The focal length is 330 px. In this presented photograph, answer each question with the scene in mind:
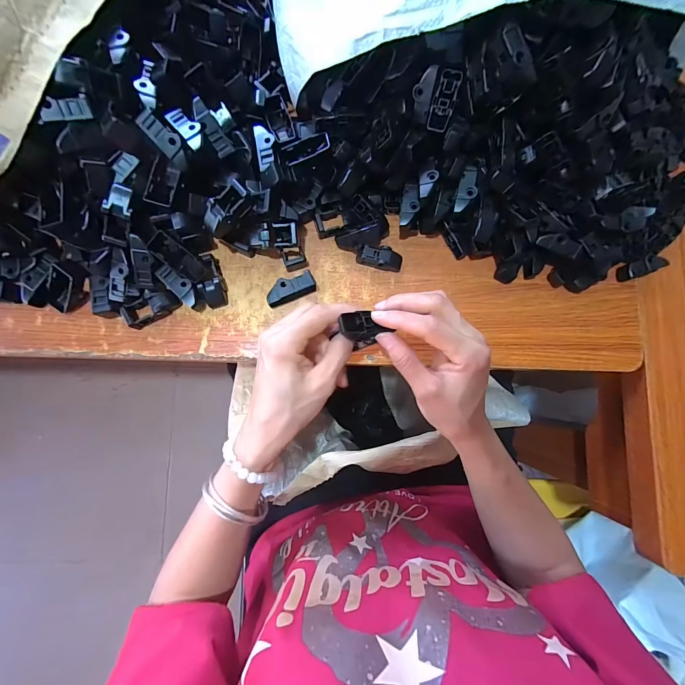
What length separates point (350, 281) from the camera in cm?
34.1

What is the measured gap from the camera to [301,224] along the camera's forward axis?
0.34m

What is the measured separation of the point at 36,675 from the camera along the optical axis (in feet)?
2.83

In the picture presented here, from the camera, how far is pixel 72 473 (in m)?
0.92

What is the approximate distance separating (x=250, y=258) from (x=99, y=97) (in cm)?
16.9

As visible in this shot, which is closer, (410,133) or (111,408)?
(410,133)

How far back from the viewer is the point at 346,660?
0.630ft

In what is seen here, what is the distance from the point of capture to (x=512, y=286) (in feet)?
1.14

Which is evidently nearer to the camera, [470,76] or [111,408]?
[470,76]

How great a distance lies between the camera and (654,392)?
0.35 metres

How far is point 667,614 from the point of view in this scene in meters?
0.42

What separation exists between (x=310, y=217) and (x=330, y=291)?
0.08 metres

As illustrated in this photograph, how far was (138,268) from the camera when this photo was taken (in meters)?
0.30

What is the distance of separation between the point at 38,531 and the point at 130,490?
0.22 metres

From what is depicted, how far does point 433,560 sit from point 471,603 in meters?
0.05

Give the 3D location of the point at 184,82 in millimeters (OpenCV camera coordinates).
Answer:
(-137, -226, 285)

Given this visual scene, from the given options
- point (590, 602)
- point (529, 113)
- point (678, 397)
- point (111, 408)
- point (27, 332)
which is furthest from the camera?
point (111, 408)

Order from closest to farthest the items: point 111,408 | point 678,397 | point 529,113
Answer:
point 529,113 → point 678,397 → point 111,408

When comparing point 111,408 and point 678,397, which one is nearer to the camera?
point 678,397

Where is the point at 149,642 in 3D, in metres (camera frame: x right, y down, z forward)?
(-0.141, 0.219, 0.239)

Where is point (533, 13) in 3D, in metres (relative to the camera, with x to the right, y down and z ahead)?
(0.139, -0.241, 0.239)

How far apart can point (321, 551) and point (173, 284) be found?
0.28m

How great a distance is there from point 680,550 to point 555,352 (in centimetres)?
22.7
